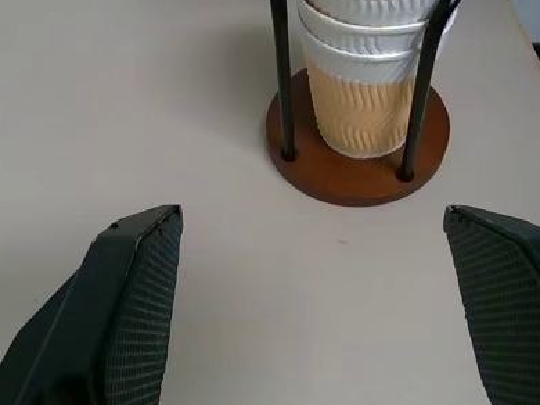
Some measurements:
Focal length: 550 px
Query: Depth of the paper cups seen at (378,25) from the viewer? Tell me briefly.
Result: Depth: 8.7 inches.
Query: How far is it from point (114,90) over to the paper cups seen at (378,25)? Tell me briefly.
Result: Best guess: 8.0 inches.
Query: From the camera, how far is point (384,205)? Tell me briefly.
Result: Somewhere near 12.1 inches.
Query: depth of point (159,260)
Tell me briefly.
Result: Approximately 3.4 inches.
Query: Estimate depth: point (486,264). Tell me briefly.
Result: Somewhere near 3.5 inches.
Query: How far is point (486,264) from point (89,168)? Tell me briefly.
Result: roughly 11.1 inches
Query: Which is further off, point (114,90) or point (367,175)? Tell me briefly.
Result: Point (114,90) is farther.
